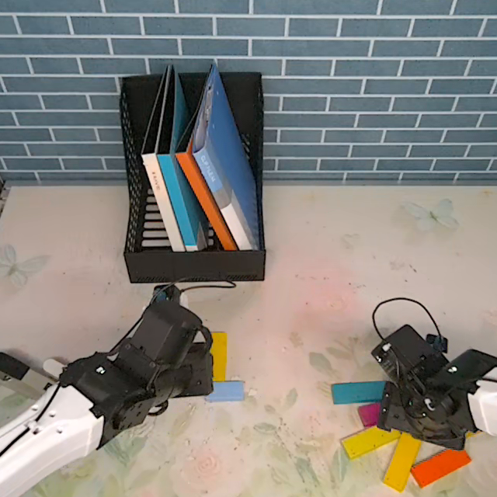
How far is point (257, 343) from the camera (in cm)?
99.8
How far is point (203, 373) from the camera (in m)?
0.733
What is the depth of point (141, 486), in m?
0.845
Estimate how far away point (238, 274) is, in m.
1.065
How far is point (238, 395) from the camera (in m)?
0.925
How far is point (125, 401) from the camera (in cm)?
57.5
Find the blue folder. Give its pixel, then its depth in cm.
(224, 159), 104.5 cm
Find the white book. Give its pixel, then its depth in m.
(154, 166), 0.860 m
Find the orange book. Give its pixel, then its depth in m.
(190, 166), 0.878 m
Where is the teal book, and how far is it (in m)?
(180, 186), 0.898 m
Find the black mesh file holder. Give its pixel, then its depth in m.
(147, 250), 1.097 m
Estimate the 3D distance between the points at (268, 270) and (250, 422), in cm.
29.4
